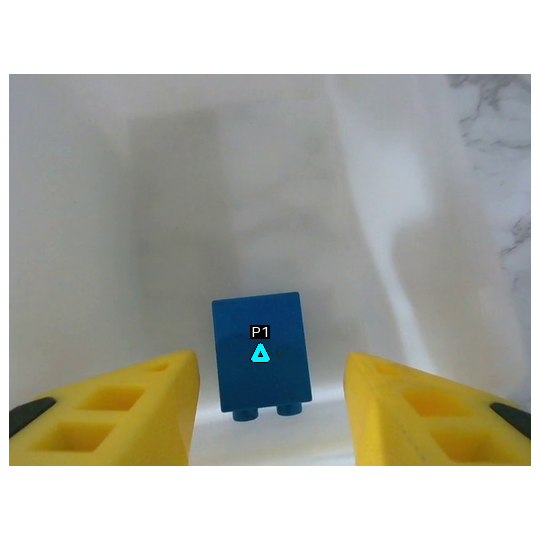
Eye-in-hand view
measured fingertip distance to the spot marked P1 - 1.8 centimeters
